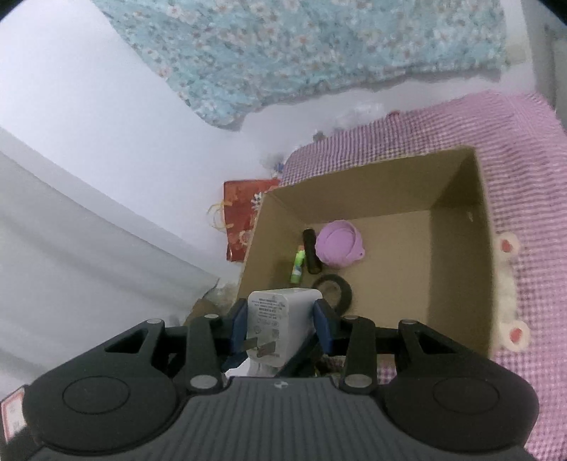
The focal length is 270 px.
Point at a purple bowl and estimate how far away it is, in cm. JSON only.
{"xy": [340, 246], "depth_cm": 38.3}
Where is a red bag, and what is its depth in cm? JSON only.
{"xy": [245, 220], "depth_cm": 89.9}
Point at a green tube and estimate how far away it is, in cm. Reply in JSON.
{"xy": [297, 264], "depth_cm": 42.1}
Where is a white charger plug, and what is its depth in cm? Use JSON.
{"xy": [279, 319], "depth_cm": 11.8}
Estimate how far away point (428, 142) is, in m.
0.362
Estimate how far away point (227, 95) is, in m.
0.942
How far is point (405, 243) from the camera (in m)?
0.329
